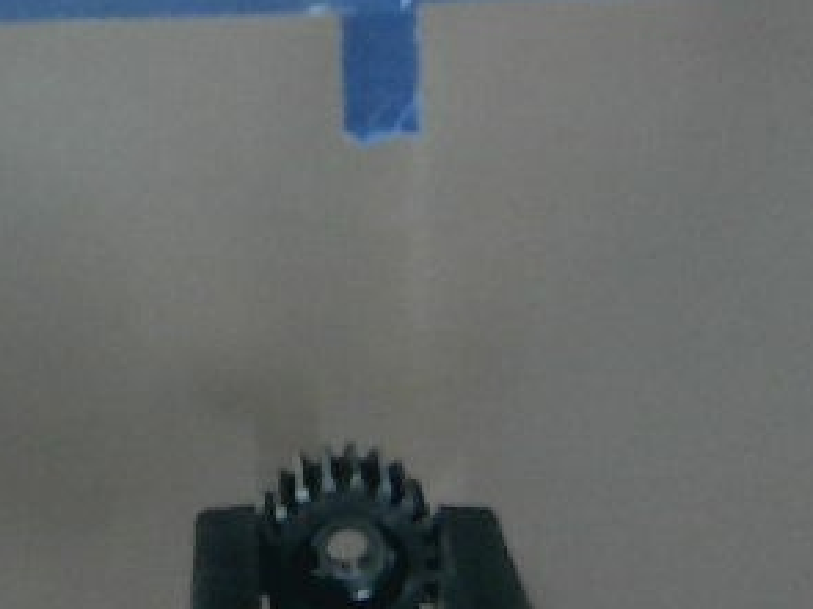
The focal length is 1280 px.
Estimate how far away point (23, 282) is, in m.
0.18
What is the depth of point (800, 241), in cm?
17.5
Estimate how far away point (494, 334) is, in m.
0.18
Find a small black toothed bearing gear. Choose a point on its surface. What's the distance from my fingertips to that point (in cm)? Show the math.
Where the fingertips would meet: pixel (343, 590), depth ≈ 16.0 cm
Small black toothed bearing gear: pixel (351, 527), depth ≈ 15.1 cm
Forward = object depth - fingertip depth = 15.1 - 16.0 = -0.9 cm
Right of the fingertips ≈ 0.0 cm
Down from the fingertips ≈ -1.1 cm
Straight-line distance = √(forward² + right² + down²) = √((-0.9)² + 0.0² + (-1.1)²) = 1.4 cm
